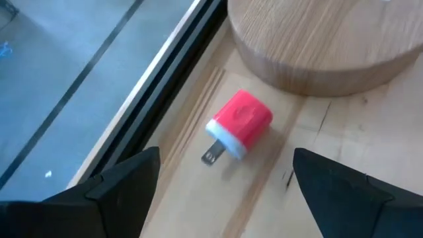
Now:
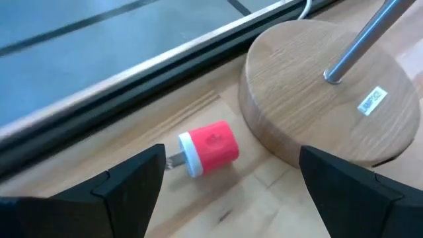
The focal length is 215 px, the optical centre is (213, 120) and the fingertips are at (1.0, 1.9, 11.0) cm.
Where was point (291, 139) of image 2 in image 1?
[317, 71]
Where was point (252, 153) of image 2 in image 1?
[285, 105]
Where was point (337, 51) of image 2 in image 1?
out of view
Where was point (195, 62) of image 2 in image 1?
[185, 50]
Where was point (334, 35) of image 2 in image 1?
out of view
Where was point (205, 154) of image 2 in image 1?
[239, 131]
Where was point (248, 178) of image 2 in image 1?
[294, 132]
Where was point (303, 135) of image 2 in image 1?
[328, 59]
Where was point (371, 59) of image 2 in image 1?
out of view
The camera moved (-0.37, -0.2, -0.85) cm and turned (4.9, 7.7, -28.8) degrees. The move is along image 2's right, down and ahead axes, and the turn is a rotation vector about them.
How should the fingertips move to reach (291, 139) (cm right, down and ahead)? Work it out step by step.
Same point in image 1: (317, 71)
Lens distortion: small
With the camera's turn undone = (317, 71) rotated by (-4.9, -7.7, 28.8) degrees = (289, 137)
Disparity in x = 289 - 291 = -2 px, too small to triangulate
Estimated depth ≈ 14.3 cm
Right of the camera = (x - centre x) × depth / focal length = (291 - 213) × 14.3 / 215 = 5.2 cm
Down from the camera = (y - centre y) × depth / focal length = (139 - 120) × 14.3 / 215 = 1.3 cm
From the fingertips = (right, down, depth) - fingertips = (5.2, 1.3, 14.3) - (1.0, 1.9, 11.0) = (4.2, -0.6, 3.3) cm
Is that point where the fingertips would close? no
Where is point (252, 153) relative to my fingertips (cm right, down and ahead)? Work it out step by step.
Same point in image 1: (285, 105)
Lens distortion: small
With the camera's turn undone = (285, 105) rotated by (-4.9, -7.7, 28.8) degrees = (249, 151)
Disparity in x = 249 - 252 = -3 px, too small to triangulate
Estimated depth ≈ 16.7 cm
Right of the camera = (x - centre x) × depth / focal length = (252 - 213) × 16.7 / 215 = 3.0 cm
Down from the camera = (y - centre y) × depth / focal length = (153 - 120) × 16.7 / 215 = 2.6 cm
From the fingertips = (right, down, depth) - fingertips = (3.0, 2.6, 16.7) - (1.0, 1.9, 11.0) = (2.0, 0.7, 5.7) cm
Is that point where the fingertips would close? no
